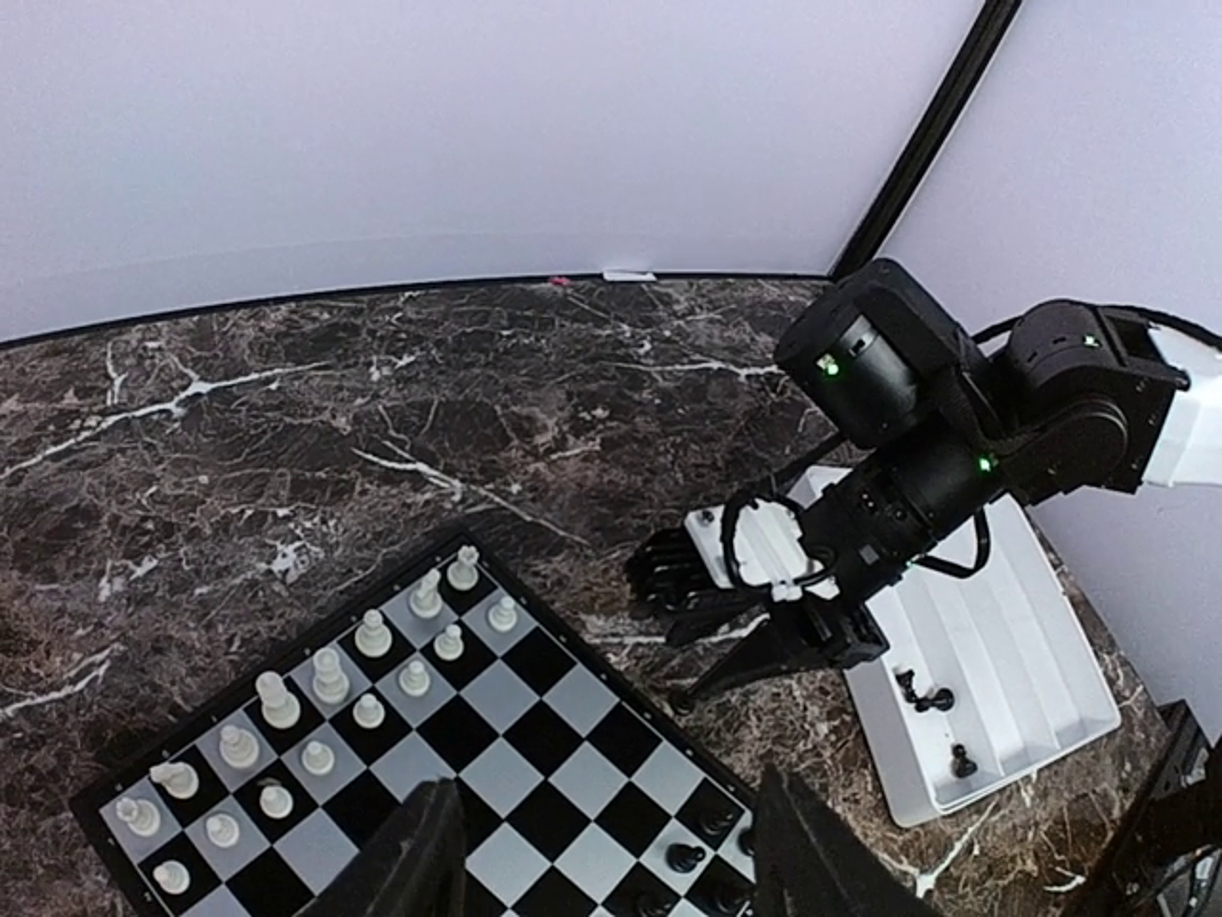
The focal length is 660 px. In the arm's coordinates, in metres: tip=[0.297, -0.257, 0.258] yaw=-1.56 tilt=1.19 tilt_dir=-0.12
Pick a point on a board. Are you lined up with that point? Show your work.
Board: pixel (579, 782)
Spot straight below the gripper: (452, 903)
Gap right in the image ≈ 0.059 m
Gap up in the image ≈ 0.068 m
Image right, in the arm's axes = (cos(yaw), sin(yaw)) = (cos(-1.56), sin(-1.56)) = (0.011, -1.000)
Image up, in the arm's axes = (-sin(yaw), cos(yaw)) = (1.000, 0.011)
Move = gap right · image right + gap up · image up = 0.059 · (0.011, -1.000) + 0.068 · (1.000, 0.011) = (0.069, -0.058) m
Goal = tip + move = (0.297, -0.257) + (0.069, -0.058) = (0.366, -0.315) m
Length of the move = √(0.069² + (-0.058)²) = 0.090 m
Lined up (within 0.02 m)? 0.090 ≥ 0.02, so no
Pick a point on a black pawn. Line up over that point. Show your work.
Black pawn: pixel (684, 858)
Spot straight below the gripper: (452, 903)
Gap right in the image ≈ 0.114 m
Gap up in the image ≈ 0.028 m
Image right, in the arm's axes = (cos(yaw), sin(yaw)) = (cos(-1.56), sin(-1.56)) = (0.011, -1.000)
Image up, in the arm's axes = (-sin(yaw), cos(yaw)) = (1.000, 0.011)
Move = gap right · image right + gap up · image up = 0.114 · (0.011, -1.000) + 0.028 · (1.000, 0.011) = (0.029, -0.114) m
Goal = tip + move = (0.297, -0.257) + (0.029, -0.114) = (0.326, -0.371) m
Length of the move = √(0.029² + (-0.114)²) = 0.118 m
Lined up to begin with (within 0.02 m)? 0.118 ≥ 0.02, so no
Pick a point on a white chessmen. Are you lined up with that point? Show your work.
White chessmen: pixel (281, 707)
Spot straight below the gripper: (452, 903)
Gap right in the image ≈ -0.095 m
Gap up in the image ≈ 0.079 m
Image right, in the arm's axes = (cos(yaw), sin(yaw)) = (cos(-1.56), sin(-1.56)) = (0.011, -1.000)
Image up, in the arm's axes = (-sin(yaw), cos(yaw)) = (1.000, 0.011)
Move = gap right · image right + gap up · image up = -0.095 · (0.011, -1.000) + 0.079 · (1.000, 0.011) = (0.078, 0.096) m
Goal = tip + move = (0.297, -0.257) + (0.078, 0.096) = (0.375, -0.161) m
Length of the move = √(0.078² + 0.096²) = 0.124 m
Lined up (within 0.02 m)? 0.124 ≥ 0.02, so no
